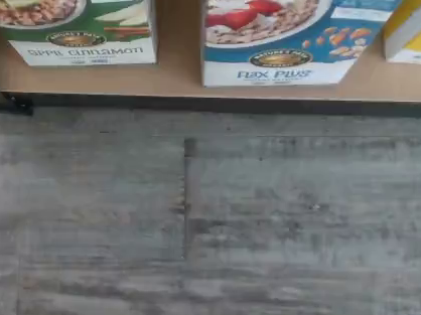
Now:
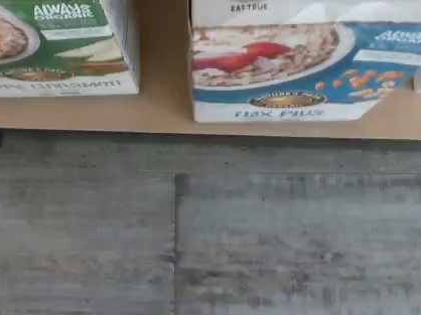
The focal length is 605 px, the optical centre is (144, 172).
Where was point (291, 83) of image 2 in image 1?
[283, 40]
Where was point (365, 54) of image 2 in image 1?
[340, 12]
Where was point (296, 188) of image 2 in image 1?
[288, 149]
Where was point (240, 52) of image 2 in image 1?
[244, 9]
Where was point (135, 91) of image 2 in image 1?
[153, 60]
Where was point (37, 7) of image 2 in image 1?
out of view
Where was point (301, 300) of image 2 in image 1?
[293, 245]
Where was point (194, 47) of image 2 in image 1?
[210, 3]
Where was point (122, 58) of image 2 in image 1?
[147, 24]
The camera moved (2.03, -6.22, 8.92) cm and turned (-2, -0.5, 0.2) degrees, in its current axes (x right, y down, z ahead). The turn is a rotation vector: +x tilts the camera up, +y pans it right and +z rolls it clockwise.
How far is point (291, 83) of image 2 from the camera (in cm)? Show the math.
Match in image 1: (283, 40)
Lens distortion: small
Corrected for the turn = (283, 40) rotated by (2, 0.5, -0.2) degrees = (289, 17)
Disparity in y = 17 − 83 = -66 px
Pixels from centre = 17 − 172 = -155 px
Depth = (focal length × move down − pixels from centre × move ahead) ÷ disparity = (605 × (-6.22) − (-155) × 8.92) ÷ (-66) = (-3763.1 − (-1382.6)) ÷ (-66) = -2380.5 ÷ (-66) = 36.1 cm
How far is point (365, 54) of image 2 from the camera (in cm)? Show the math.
Match in image 1: (340, 12)
Lens distortion: small
Corrected for the turn = (340, 12) rotated by (2, 0.5, -0.2) degrees = (347, -12)
Disparity in y = -12 − 54 = -66 px
Pixels from centre = -12 − 172 = -184 px
Depth = (focal length × move down − pixels from centre × move ahead) ÷ disparity = (605 × (-6.22) − (-184) × 8.92) ÷ (-66) = (-3763.1 − (-1641.28)) ÷ (-66) = -2121.82 ÷ (-66) = 32.1 cm
